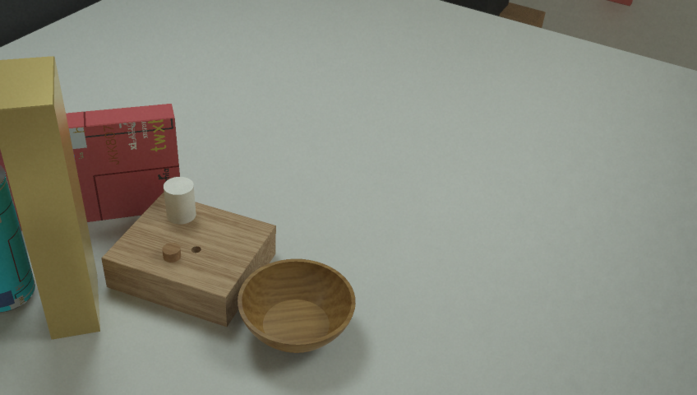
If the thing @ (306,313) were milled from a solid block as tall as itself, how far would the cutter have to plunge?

about 3.1 centimeters

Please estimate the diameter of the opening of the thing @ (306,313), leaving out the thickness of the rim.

about 9.4 centimeters

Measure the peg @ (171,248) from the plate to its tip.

about 1.0 centimeters

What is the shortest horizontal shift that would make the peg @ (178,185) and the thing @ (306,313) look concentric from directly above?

about 15.6 centimeters

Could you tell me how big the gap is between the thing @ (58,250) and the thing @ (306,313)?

about 11.8 centimeters

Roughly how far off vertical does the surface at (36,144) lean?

about 0°

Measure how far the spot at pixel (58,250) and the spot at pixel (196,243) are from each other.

about 13.7 centimeters

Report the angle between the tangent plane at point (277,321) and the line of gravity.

about 90°

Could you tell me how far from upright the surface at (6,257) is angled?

about 0°

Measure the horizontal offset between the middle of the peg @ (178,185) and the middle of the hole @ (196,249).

about 5.3 centimeters

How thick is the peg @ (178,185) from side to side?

about 2.8 centimeters

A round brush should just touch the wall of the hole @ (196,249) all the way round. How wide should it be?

about 0.9 centimeters

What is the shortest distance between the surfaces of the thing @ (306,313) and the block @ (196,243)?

about 0.6 centimeters

